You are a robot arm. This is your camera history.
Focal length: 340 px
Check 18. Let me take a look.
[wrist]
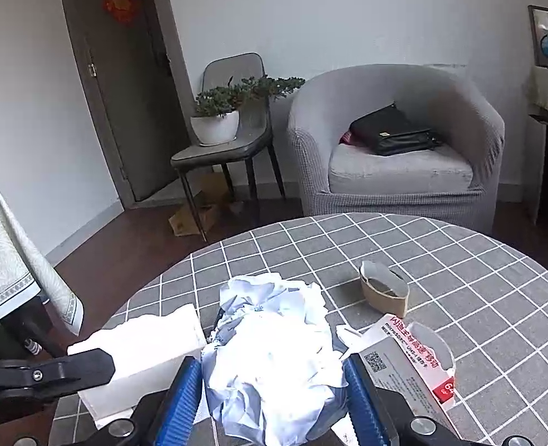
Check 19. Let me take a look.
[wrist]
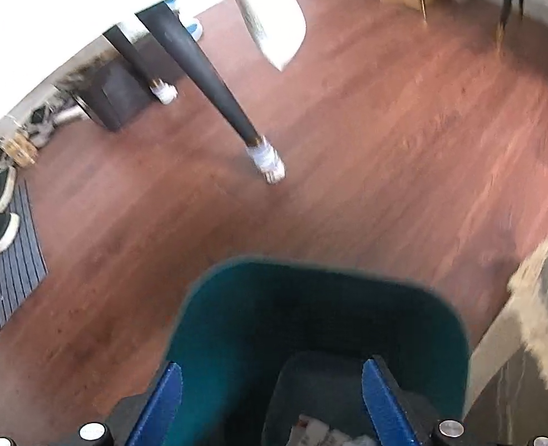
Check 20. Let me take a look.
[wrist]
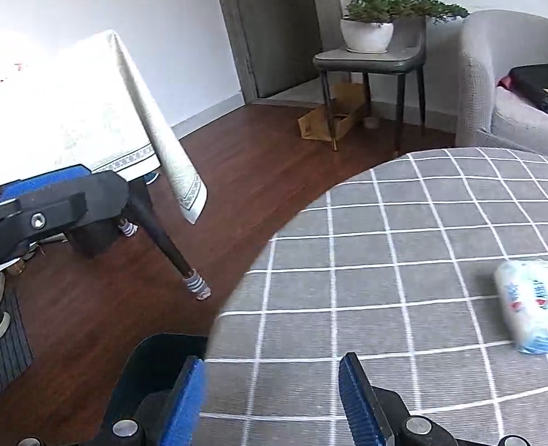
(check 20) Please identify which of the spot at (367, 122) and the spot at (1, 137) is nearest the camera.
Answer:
The spot at (1, 137).
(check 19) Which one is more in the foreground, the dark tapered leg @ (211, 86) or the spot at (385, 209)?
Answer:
The dark tapered leg @ (211, 86).
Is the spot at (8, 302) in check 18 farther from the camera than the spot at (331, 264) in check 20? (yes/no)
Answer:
Yes.
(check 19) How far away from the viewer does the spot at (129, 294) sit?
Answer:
63.8 cm.
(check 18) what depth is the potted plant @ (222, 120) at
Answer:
146.0 cm.
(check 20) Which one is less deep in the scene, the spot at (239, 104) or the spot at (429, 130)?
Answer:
The spot at (429, 130).
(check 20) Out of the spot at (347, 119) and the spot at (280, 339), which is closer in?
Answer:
The spot at (280, 339).
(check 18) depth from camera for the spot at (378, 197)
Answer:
105.5 cm.
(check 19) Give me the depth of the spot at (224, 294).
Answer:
29.7 cm.
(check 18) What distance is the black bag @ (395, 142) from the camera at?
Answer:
114.4 cm.
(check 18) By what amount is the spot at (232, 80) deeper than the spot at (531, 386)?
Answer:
137.8 cm.
